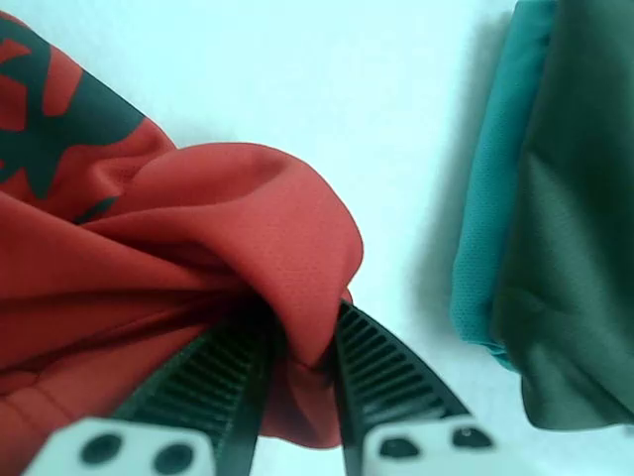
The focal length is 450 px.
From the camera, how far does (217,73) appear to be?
6.52 inches

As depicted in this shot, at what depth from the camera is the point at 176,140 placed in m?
0.160

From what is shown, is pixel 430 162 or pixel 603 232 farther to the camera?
pixel 430 162

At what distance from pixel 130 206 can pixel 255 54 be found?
0.255 feet

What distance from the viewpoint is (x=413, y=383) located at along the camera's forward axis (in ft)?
0.300

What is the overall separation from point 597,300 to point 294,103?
119 mm

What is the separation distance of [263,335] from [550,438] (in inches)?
4.77

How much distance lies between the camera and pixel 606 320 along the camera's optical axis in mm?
120

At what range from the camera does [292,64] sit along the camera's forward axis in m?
0.170

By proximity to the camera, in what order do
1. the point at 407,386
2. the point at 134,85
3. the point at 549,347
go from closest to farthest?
1. the point at 407,386
2. the point at 549,347
3. the point at 134,85

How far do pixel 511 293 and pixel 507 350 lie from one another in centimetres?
1.7

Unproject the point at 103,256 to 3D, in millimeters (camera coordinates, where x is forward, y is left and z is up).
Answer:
(112, 56, -4)

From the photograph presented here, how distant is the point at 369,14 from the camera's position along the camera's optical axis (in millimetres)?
177

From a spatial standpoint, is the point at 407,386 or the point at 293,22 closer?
the point at 407,386

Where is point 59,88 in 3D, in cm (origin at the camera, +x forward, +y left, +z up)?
(13.1, 7.8, 4.4)

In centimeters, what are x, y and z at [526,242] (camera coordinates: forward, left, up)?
(13.4, -6.0, -0.1)

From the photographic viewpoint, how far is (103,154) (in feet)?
0.444

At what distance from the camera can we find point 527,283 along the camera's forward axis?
0.424ft

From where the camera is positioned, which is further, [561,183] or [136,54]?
[136,54]

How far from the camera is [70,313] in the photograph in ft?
0.397

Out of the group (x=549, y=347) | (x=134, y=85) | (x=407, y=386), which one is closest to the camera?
(x=407, y=386)

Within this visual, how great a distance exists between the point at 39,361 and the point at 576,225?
0.155m
